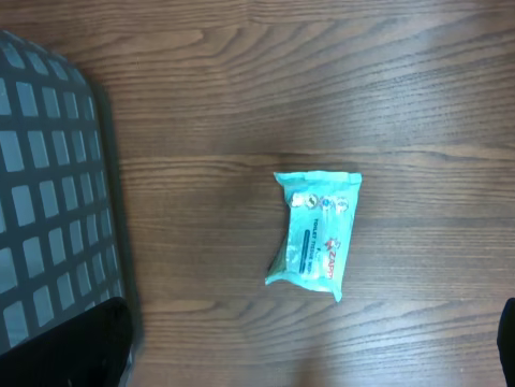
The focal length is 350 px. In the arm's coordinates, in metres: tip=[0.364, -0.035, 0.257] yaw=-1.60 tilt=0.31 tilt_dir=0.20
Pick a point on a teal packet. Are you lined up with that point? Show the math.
Teal packet: pixel (321, 192)
Where the gripper would land: (327, 188)
Error right in the picture ≈ -0.006 m
Error up in the picture ≈ -0.004 m
Picture right, in the arm's axes = (cos(yaw), sin(yaw)) = (cos(-1.60), sin(-1.60)) = (-0.029, -1.000)
Picture up, in the arm's axes = (-sin(yaw), cos(yaw)) = (1.000, -0.029)
Move = error right · picture right + error up · picture up = -0.006 · (-0.029, -1.000) + (-0.004) · (1.000, -0.029) = (-0.004, 0.006) m
New position = tip + move = (0.364, -0.035) + (-0.004, 0.006) = (0.360, -0.029) m
Distance to move = √((-0.004)² + 0.006²) = 0.007 m
Lined up (within 0.02 m)? 0.007 < 0.02, so yes
